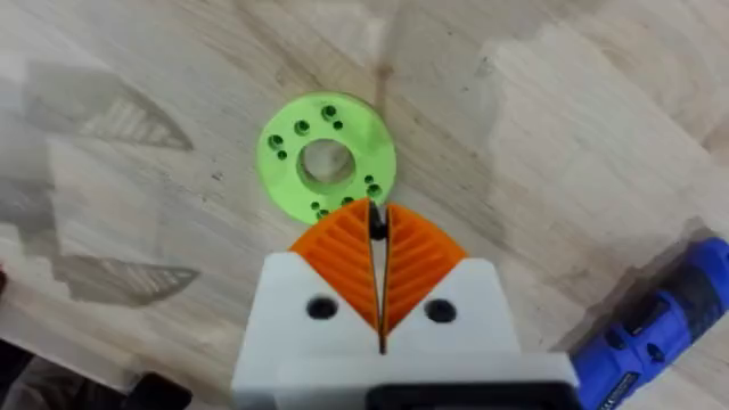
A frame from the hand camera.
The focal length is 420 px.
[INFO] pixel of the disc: 327,160
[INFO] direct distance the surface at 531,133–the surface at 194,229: 9.6 in.
